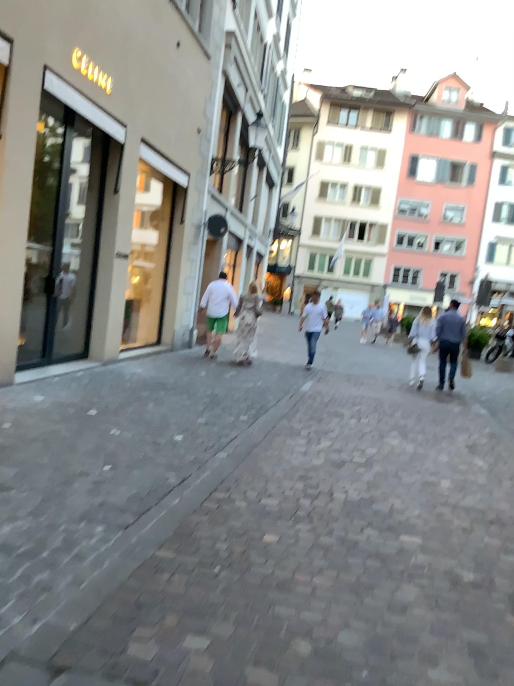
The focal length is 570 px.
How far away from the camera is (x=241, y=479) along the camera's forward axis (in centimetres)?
410

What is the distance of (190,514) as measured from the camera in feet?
11.4

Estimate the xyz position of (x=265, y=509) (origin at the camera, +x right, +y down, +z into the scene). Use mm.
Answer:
(58, 1121, 3684)

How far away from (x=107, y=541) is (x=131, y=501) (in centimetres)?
54

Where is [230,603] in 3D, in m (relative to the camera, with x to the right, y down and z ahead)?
(-0.11, 1.18, 2.51)

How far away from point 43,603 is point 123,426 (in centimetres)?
237

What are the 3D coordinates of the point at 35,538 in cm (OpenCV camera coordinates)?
(-114, 105, 294)

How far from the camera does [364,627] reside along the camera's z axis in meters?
2.45

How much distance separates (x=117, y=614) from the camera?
2359mm

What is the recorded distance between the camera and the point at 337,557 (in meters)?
3.11

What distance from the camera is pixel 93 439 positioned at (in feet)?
14.3

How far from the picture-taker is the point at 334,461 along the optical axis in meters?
4.70

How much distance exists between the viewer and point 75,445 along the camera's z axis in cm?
419

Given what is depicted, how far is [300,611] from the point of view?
2516mm

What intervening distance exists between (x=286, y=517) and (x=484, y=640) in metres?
1.42
